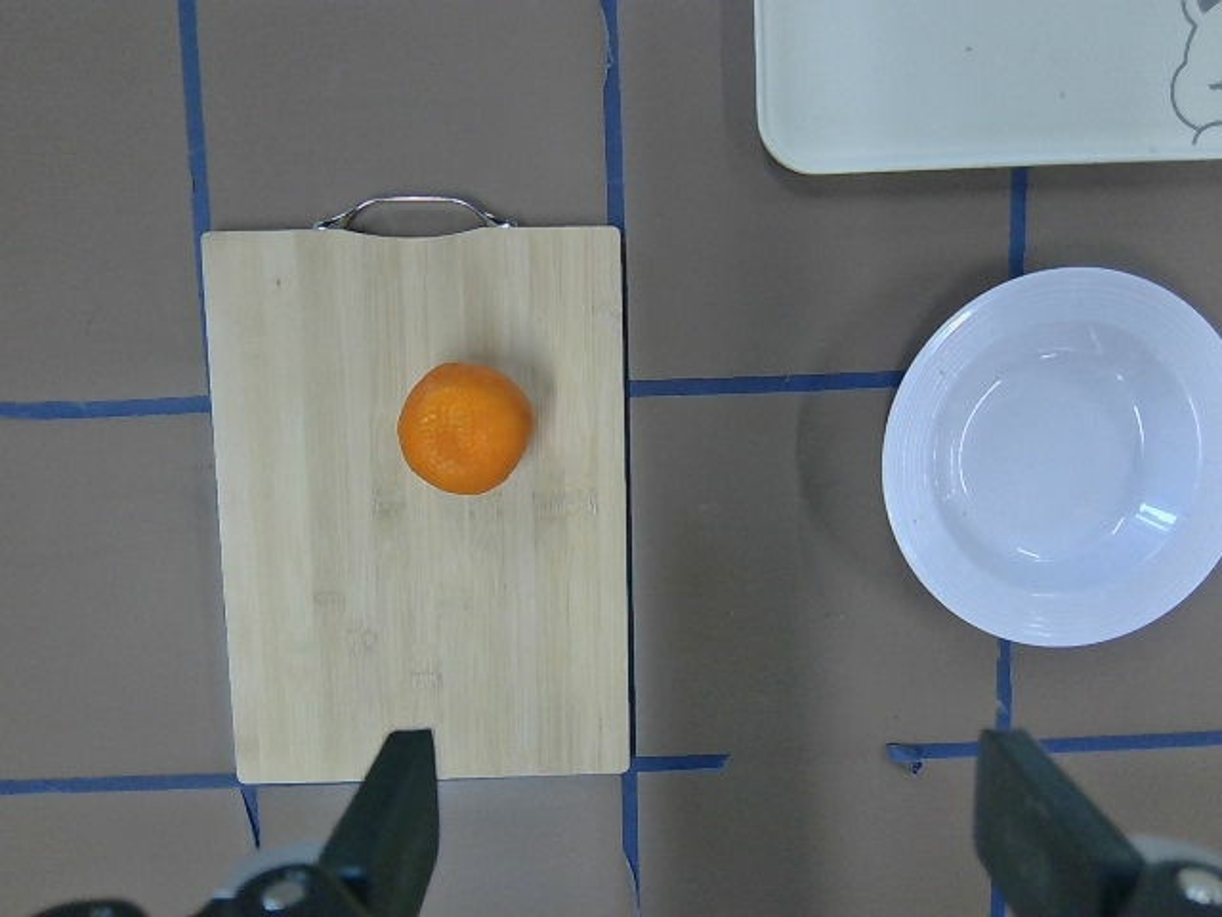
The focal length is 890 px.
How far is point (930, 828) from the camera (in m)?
0.575
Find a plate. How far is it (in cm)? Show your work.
Pixel: (1054, 440)
Edge pixels: (1052, 270), (1052, 644)
Span in the image = 644 - 270 = 374 px
Actual span ≈ 22.1 cm
Distance from the camera = focal length · actual span / span in the image = 890 · 22.1 / 374 = 52.6 cm
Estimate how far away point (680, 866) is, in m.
0.573
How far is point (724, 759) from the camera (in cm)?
56.5
